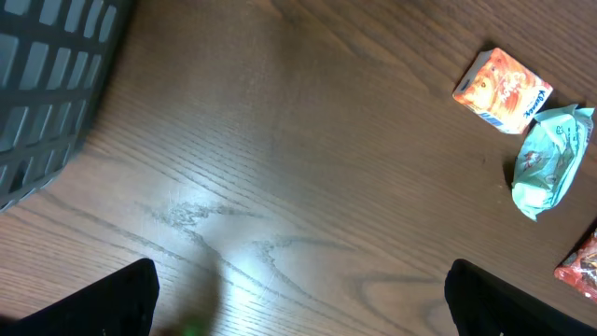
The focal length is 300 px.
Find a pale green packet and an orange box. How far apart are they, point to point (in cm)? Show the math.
Pale green packet: at (554, 147), depth ≈ 30.5 cm
Orange box: at (502, 91), depth ≈ 27.9 cm
Difference across the image ≈ 8.7 cm
Depth difference = 30.5 − 27.9 = 2.6 cm
Total distance = √(difference across the image² + depth difference²) = √(8.7² + 2.6²) = 9.1 cm
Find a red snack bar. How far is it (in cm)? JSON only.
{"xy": [576, 271], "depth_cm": 37.0}
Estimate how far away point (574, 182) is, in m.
0.346
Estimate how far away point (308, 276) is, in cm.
33.2
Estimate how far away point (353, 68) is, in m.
0.288
